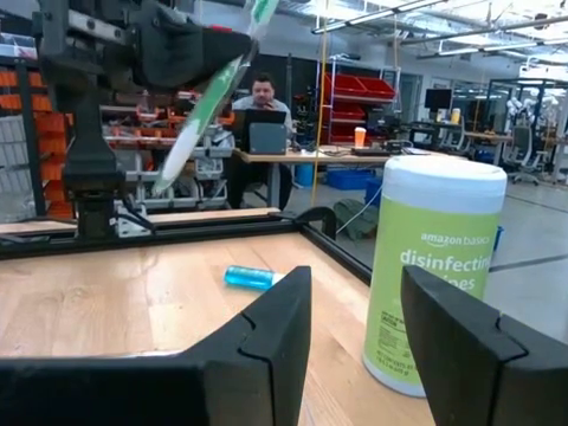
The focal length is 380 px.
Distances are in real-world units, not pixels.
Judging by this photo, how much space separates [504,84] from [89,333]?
6.292m

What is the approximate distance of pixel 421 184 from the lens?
298 mm

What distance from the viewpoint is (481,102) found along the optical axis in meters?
5.365

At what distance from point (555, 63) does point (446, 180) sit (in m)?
6.537

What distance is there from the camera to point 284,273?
595mm

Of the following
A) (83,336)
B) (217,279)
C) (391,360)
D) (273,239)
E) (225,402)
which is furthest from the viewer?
(273,239)

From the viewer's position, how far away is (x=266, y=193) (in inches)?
113.76

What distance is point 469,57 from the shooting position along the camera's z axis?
17.589 ft

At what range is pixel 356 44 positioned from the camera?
537.7 centimetres

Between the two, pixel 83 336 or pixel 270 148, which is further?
pixel 270 148

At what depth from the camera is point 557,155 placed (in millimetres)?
5128

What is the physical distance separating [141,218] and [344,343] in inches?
17.72

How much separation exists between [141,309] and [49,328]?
0.094 m

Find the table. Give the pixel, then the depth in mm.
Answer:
(152, 284), 549 mm

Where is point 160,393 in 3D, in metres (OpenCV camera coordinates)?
(-0.011, 0.017, 0.036)

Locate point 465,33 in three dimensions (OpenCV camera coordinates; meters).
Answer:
(2.551, -2.522, 5.134)

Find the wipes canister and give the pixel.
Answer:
(436,272)

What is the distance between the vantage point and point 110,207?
2.188ft

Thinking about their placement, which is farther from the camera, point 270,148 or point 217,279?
point 270,148
